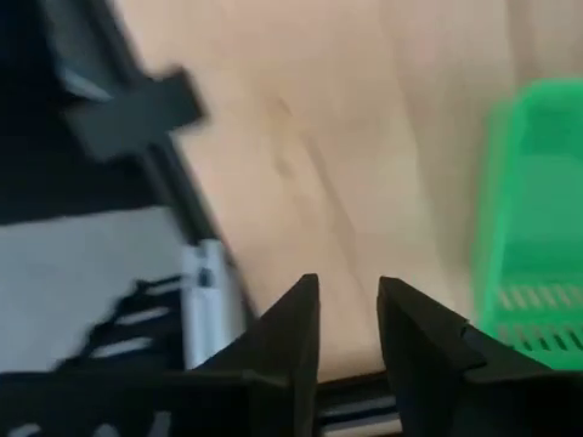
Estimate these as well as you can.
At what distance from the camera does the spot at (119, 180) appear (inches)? I'd estimate 7.7 in.
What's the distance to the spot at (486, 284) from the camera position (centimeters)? Looks like 17.6 cm.
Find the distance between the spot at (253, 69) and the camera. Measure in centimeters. The camera is 16.5 cm from the spot at (253, 69).
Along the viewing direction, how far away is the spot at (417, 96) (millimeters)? Roughly 161 mm from the viewpoint.
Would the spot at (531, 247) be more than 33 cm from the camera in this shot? no
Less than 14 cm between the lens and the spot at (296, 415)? yes
